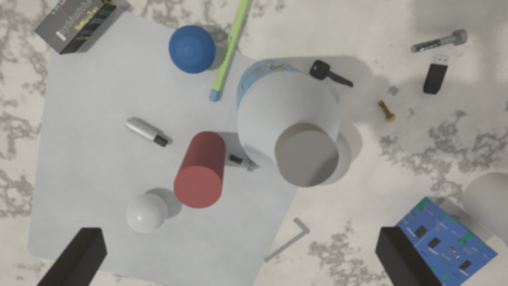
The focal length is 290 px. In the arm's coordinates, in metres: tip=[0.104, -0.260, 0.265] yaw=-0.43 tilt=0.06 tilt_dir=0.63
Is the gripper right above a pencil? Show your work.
Pencil: pixel (229, 49)
Where the gripper would land: (238, 109)
Gap right in the picture ≈ -0.009 m
Gap up in the picture ≈ 0.061 m
Picture right, in the arm's axes = (cos(yaw), sin(yaw)) = (cos(-0.43), sin(-0.43)) = (0.909, -0.417)
Picture up, in the arm's axes = (-sin(yaw), cos(yaw)) = (0.417, 0.909)
Move = gap right × picture right + gap up × picture up = -0.009 × (0.909, -0.417) + 0.061 × (0.417, 0.909) = (0.017, 0.059) m
Goal = tip + move = (0.104, -0.260) + (0.017, 0.059) = (0.121, -0.201) m
Distance to move = √(0.017² + 0.059²) = 0.061 m
Lined up (within 0.02 m)? 0.061 ≥ 0.02, so no
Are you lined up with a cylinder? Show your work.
Cylinder: pixel (202, 171)
Where the gripper would land: (238, 109)
Gap right in the picture ≈ -0.031 m
Gap up in the picture ≈ -0.031 m
Picture right, in the arm's axes = (cos(yaw), sin(yaw)) = (cos(-0.43), sin(-0.43)) = (0.909, -0.417)
Picture up, in the arm's axes = (-sin(yaw), cos(yaw)) = (0.417, 0.909)
Move = gap right × picture right + gap up × picture up = -0.031 × (0.909, -0.417) + (-0.031) × (0.417, 0.909) = (-0.041, -0.015) m
Goal = tip + move = (0.104, -0.260) + (-0.041, -0.015) = (0.063, -0.275) m
Distance to move = √((-0.041)² + (-0.015)²) = 0.044 m
Lined up (within 0.02 m)? 0.044 ≥ 0.02, so no
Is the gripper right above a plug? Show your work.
Plug: pixel (145, 132)
Where the gripper would land: (238, 109)
Gap right in the picture ≈ -0.097 m
Gap up in the picture ≈ -0.023 m
Picture right, in the arm's axes = (cos(yaw), sin(yaw)) = (cos(-0.43), sin(-0.43)) = (0.909, -0.417)
Picture up, in the arm's axes = (-sin(yaw), cos(yaw)) = (0.417, 0.909)
Move = gap right × picture right + gap up × picture up = -0.097 × (0.909, -0.417) + (-0.023) × (0.417, 0.909) = (-0.098, 0.020) m
Goal = tip + move = (0.104, -0.260) + (-0.098, 0.020) = (0.006, -0.240) m
Distance to move = √((-0.098)² + 0.020²) = 0.100 m
Lined up (within 0.02 m)? 0.100 ≥ 0.02, so no
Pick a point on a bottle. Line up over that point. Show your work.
Bottle: pixel (283, 110)
Where the gripper would land: (238, 109)
Gap right in the picture ≈ 0.023 m
Gap up in the picture ≈ 0.036 m
Picture right, in the arm's axes = (cos(yaw), sin(yaw)) = (cos(-0.43), sin(-0.43)) = (0.909, -0.417)
Picture up, in the arm's axes = (-sin(yaw), cos(yaw)) = (0.417, 0.909)
Move = gap right × picture right + gap up × picture up = 0.023 × (0.909, -0.417) + 0.036 × (0.417, 0.909) = (0.036, 0.023) m
Goal = tip + move = (0.104, -0.260) + (0.036, 0.023) = (0.140, -0.237) m
Distance to move = √(0.036² + 0.023²) = 0.043 m
Lined up before the move (within 0.02 m)? 0.043 ≥ 0.02, so no
